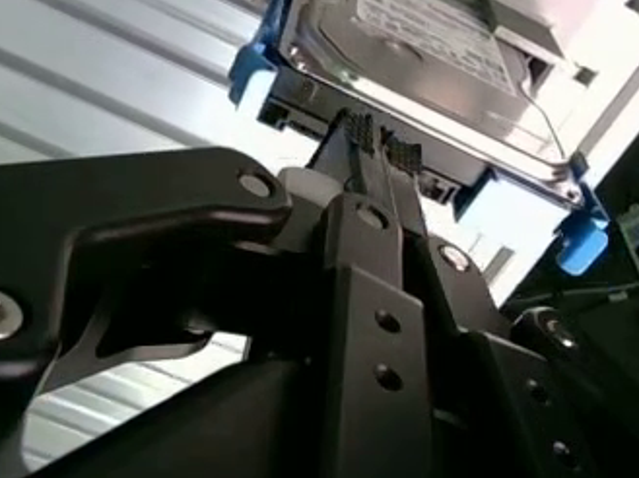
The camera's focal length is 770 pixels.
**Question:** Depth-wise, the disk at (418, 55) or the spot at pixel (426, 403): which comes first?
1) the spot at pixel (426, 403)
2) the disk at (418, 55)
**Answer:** 1)

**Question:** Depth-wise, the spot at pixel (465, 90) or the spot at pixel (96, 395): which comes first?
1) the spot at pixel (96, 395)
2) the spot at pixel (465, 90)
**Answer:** 2)

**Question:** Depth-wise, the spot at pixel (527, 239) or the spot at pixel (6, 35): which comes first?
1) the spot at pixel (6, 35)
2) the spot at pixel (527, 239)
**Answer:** 2)

